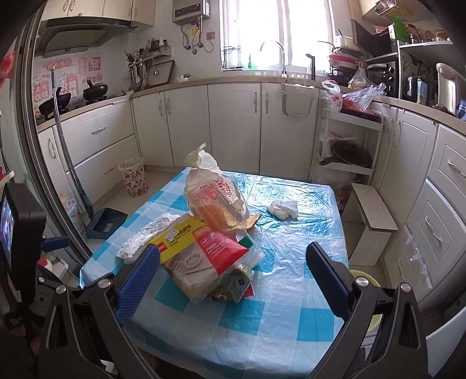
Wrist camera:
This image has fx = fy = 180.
Q1. A gripper sweeps horizontally across the image from the left edge to the right edge. Which does it pass first, the white tissue at (282,209) or the small white stool at (369,225)?
A1. the white tissue

Q2. The small white stool at (369,225) lands on which side, right or left, if the image is flipped side-to-side?
A2. left

